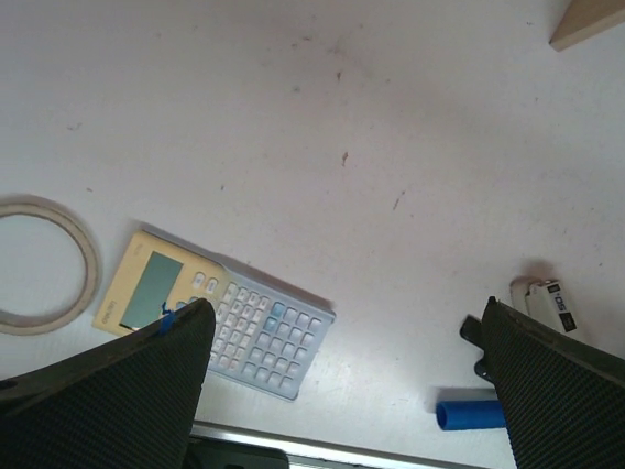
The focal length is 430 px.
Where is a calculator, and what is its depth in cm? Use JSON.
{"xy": [270, 331], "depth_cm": 33.4}
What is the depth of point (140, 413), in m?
0.096
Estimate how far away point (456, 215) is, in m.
0.372
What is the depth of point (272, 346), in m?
0.337
